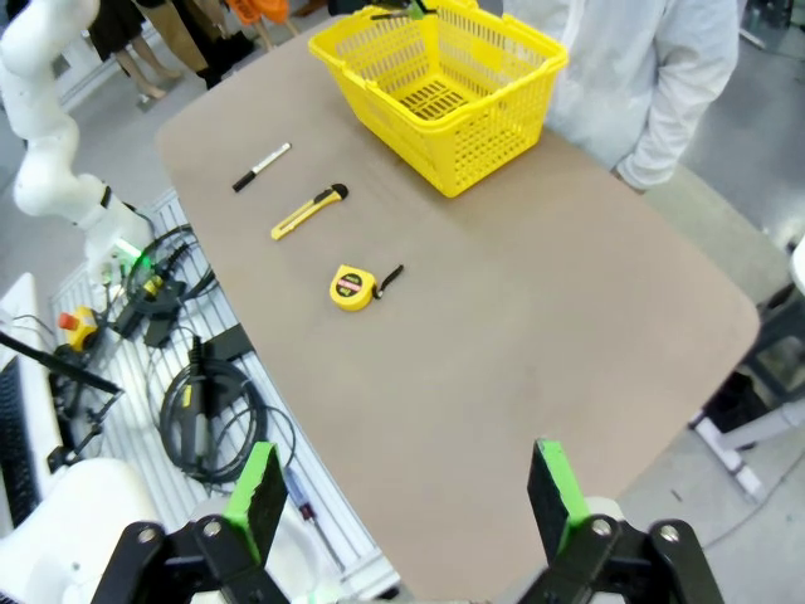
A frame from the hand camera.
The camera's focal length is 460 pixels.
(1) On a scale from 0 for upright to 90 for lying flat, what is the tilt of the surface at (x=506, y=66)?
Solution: About 8 deg.
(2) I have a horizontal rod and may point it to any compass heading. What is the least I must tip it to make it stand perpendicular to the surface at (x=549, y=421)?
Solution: About 90 deg.
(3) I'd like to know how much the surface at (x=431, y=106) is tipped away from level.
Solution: About 0 deg.
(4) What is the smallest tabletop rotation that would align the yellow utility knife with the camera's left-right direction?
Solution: About 33 deg.
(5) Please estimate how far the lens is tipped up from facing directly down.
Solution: About 29 deg.
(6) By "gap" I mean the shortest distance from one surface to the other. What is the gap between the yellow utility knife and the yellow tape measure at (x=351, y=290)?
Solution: About 131mm.
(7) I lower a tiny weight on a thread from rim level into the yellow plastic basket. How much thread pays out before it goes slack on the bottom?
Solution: About 183mm.
